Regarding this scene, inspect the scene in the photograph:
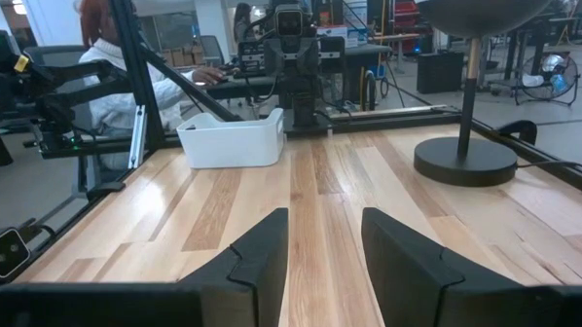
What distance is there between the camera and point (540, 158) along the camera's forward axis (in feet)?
1.636

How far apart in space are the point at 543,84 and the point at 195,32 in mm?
4481

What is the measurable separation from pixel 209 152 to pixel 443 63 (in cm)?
449.0

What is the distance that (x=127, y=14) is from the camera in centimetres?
65.2

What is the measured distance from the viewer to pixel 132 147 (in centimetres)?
68.5

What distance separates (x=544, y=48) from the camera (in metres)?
4.192

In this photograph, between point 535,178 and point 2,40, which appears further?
point 2,40

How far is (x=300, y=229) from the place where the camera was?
0.407 metres

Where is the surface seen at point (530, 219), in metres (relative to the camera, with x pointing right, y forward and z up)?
(0.295, 0.377, -0.069)

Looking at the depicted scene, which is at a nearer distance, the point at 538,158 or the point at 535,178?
the point at 535,178

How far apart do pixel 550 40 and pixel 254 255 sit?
5637mm

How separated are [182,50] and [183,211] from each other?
4350mm

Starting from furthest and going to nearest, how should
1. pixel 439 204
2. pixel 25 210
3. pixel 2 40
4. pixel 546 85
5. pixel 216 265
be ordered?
pixel 546 85, pixel 25 210, pixel 2 40, pixel 439 204, pixel 216 265

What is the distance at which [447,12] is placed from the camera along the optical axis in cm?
41.9

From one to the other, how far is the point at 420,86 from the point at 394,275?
4747mm

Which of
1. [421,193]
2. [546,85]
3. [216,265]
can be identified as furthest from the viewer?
[546,85]

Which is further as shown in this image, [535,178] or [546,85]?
[546,85]

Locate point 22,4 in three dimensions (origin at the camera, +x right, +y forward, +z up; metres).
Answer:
(-2.824, 3.360, 1.676)

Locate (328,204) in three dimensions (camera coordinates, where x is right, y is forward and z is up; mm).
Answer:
(54, 457, -60)

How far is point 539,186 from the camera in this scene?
1.462 ft

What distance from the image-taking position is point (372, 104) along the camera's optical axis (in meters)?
1.657

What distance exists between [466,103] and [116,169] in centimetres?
74.4

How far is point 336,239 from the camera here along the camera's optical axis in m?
0.379
